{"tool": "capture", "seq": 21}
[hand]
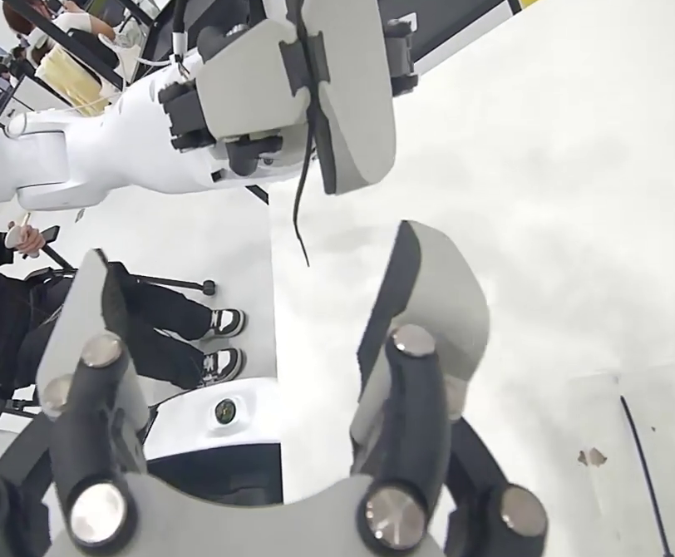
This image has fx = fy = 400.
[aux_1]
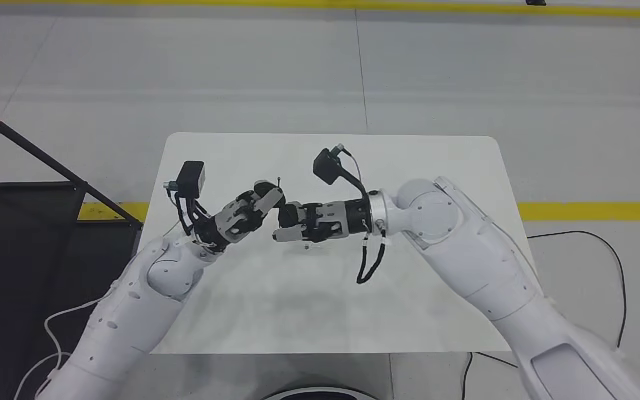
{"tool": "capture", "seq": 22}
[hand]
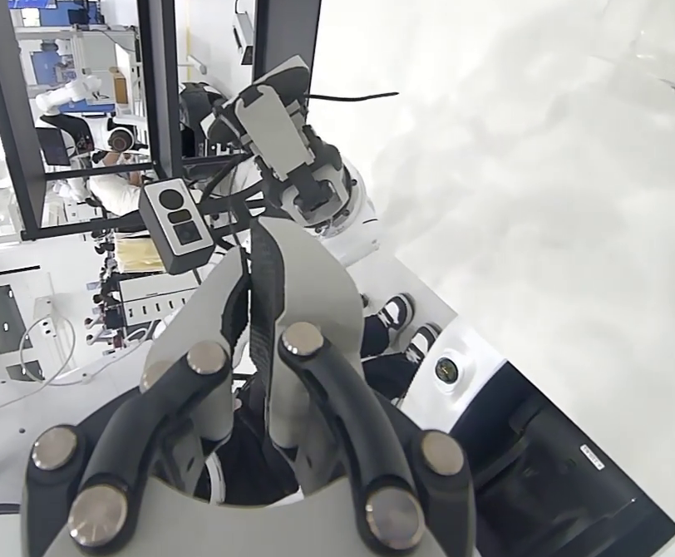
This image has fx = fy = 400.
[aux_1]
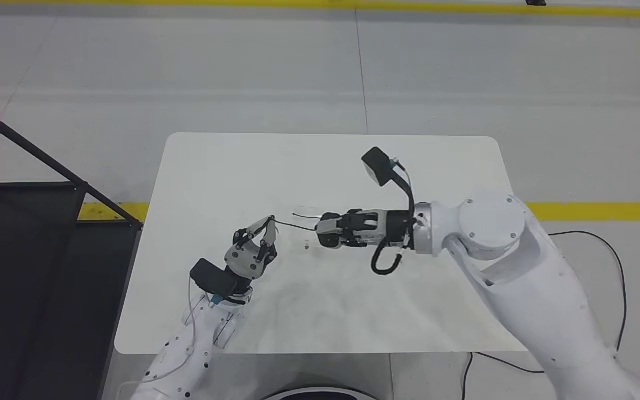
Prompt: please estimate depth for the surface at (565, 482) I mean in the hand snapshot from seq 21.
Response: 28.0 centimetres

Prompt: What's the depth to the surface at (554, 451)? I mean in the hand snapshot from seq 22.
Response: 74.9 centimetres

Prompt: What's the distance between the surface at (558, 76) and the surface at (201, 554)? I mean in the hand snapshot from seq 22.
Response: 34.3 centimetres

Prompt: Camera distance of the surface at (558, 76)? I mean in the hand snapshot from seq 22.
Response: 29.2 centimetres

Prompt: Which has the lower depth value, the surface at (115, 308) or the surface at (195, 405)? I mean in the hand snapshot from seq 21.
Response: The surface at (115, 308)

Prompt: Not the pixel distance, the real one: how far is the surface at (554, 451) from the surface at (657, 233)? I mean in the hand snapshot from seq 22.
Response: 58.7 centimetres

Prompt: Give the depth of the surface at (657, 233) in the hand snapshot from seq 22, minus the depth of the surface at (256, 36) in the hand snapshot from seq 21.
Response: 19.8 centimetres

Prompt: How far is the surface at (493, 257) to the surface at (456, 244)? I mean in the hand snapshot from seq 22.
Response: 4.0 centimetres

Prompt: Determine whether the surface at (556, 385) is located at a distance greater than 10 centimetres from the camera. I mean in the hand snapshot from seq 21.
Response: Yes

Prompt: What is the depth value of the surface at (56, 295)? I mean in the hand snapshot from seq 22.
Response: 420.1 centimetres

